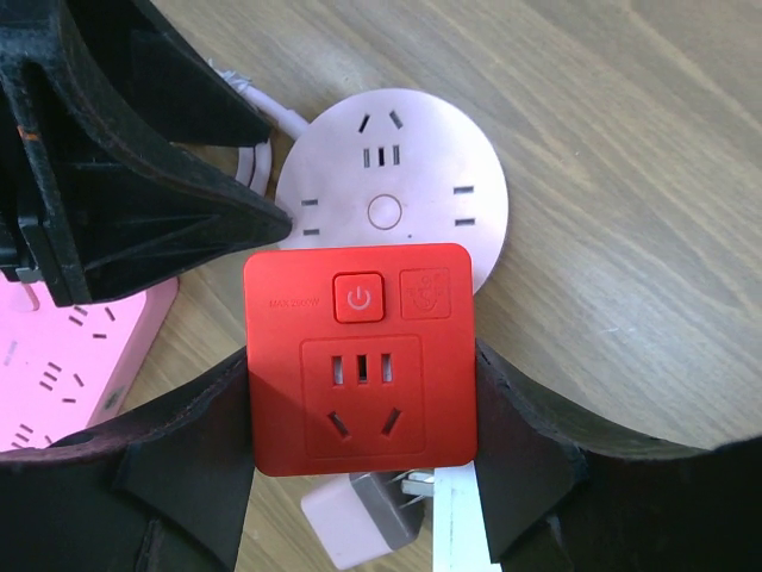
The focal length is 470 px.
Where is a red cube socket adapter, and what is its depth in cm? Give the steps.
Location: (356, 346)
Opposite edges: (248, 364), (475, 353)
Size in the image = sqrt((475 - 248)**2 + (364 - 353)**2) = 227 px
True size ~ 5.8 cm
Depth = focal length * true size / size in the image = 470 * 5.8 / 227 = 12.0 cm
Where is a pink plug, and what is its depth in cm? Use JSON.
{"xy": [356, 524], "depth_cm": 21.1}
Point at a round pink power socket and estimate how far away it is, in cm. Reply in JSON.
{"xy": [405, 180], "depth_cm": 19.0}
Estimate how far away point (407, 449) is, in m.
0.121
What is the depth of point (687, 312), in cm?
19.2
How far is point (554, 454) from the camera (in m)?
0.068
